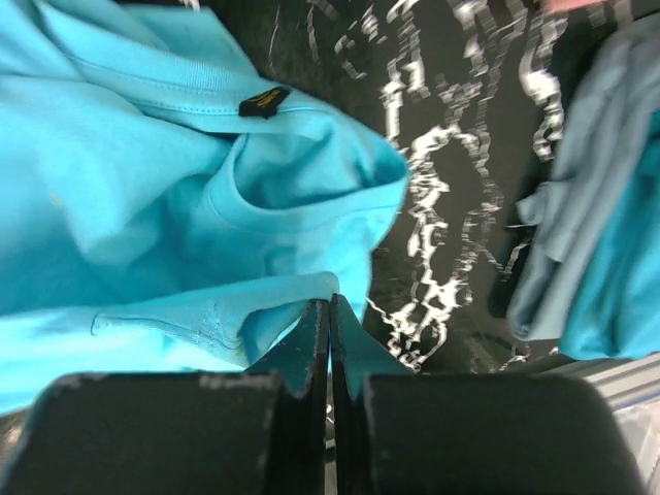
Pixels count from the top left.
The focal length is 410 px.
how far is it the spot at pixel (567, 34) to the spot at pixel (391, 319)
Report lengths in centimeters.
21.3
Report the depth value at the spot at pixel (456, 286). Report lengths in centimeters.
29.8
Is the distance from the camera to the spot at pixel (567, 34) greater than the distance to the spot at pixel (226, 334)? Write 1 for yes and 0 for no.
1
how much farther is the spot at pixel (55, 297) compared to the spot at pixel (29, 84)
Report lengths in centimeters.
5.9
Would the spot at pixel (311, 169) be more than 31 cm from the camera in this shot? Write 1 for yes and 0 for no.
0
So how far away from us is the spot at pixel (391, 319) in this picture in centimeters?
29.3
